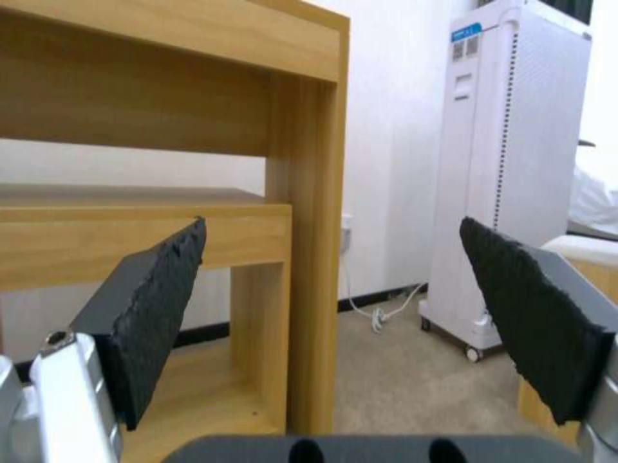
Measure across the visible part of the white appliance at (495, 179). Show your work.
Physical size ≈ 55.6 cm
Edges: (438, 173), (572, 188)
Size in pixels = √((572 − 438)² + (188 − 173)²) = 135 px
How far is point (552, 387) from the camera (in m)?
0.083
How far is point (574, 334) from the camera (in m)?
0.076
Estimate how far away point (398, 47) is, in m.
1.546
